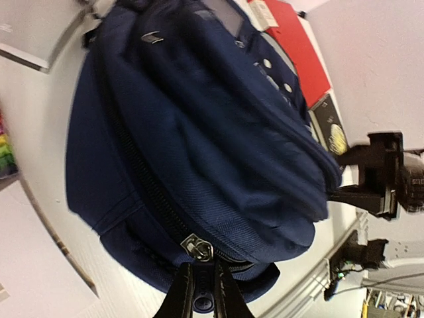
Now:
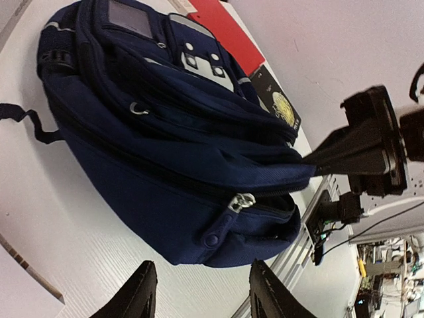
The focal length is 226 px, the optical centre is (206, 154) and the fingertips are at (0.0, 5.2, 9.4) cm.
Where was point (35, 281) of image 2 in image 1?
[72, 268]
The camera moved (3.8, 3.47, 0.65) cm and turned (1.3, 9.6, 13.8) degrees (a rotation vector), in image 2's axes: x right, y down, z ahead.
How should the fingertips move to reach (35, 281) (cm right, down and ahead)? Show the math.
In image 1: (72, 268)
Lens distortion: too large to triangulate
Depth by eye: about 15.5 cm
Right of the camera: about -17.0 cm
Down from the camera: about 12.6 cm
Offset = (right, down, depth) - fingertips = (-17.0, 12.6, 15.5) - (0.0, 5.2, 9.4) = (-17.0, 7.4, 6.1) cm
Between the fingers? no
